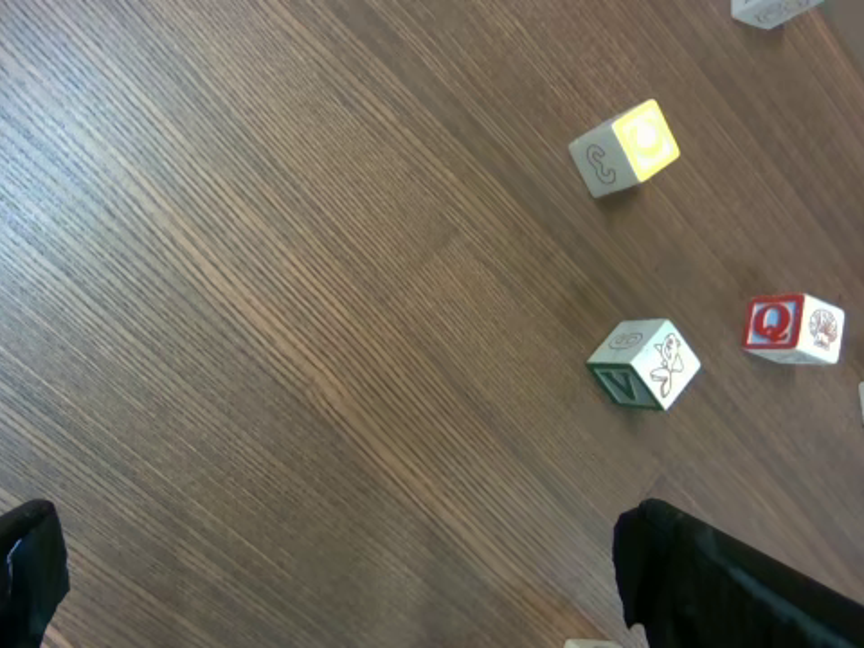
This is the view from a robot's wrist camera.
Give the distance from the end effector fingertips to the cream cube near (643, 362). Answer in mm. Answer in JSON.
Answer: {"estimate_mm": 209}
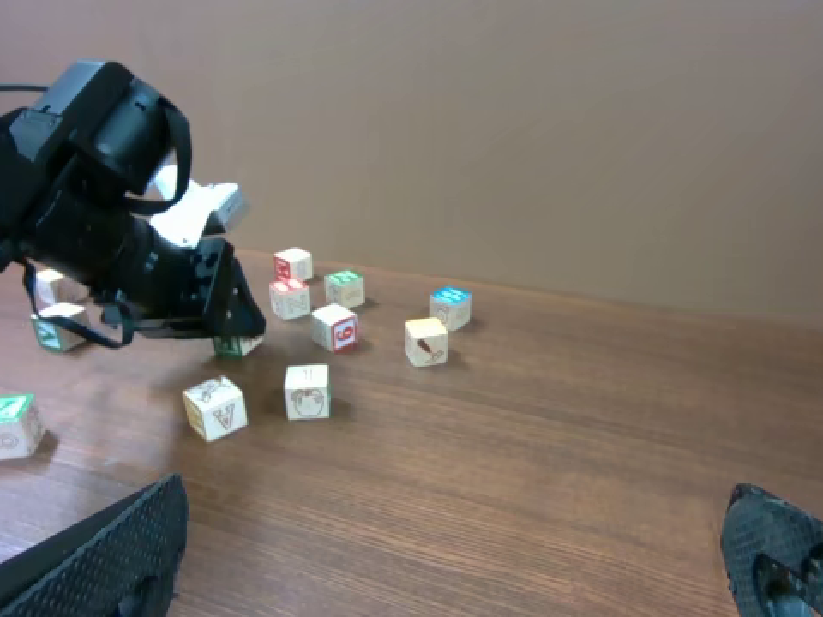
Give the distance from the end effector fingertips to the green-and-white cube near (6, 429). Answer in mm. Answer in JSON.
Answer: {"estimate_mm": 388}
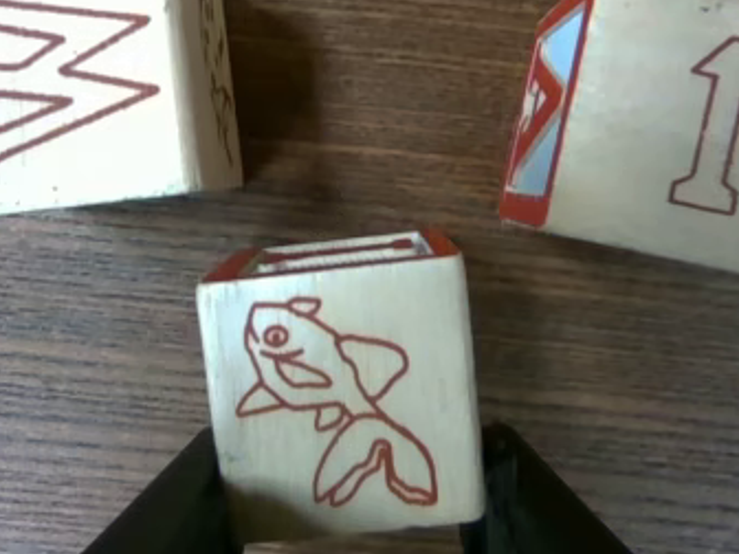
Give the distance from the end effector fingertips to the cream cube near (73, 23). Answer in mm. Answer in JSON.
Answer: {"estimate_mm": 65}
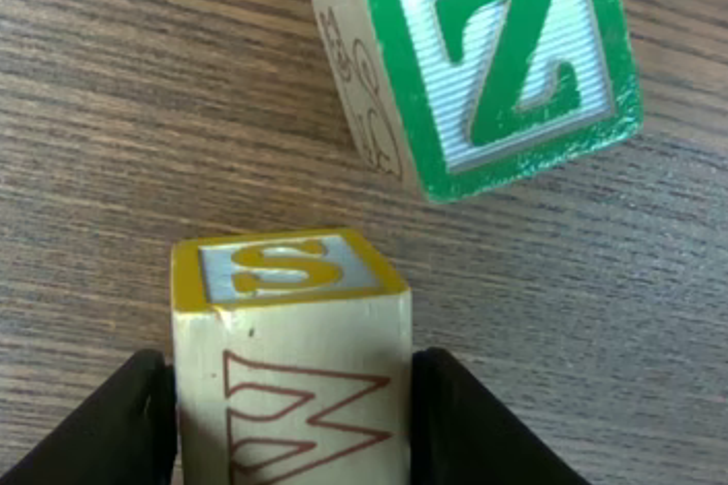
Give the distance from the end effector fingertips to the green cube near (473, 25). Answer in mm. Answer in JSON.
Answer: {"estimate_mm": 55}
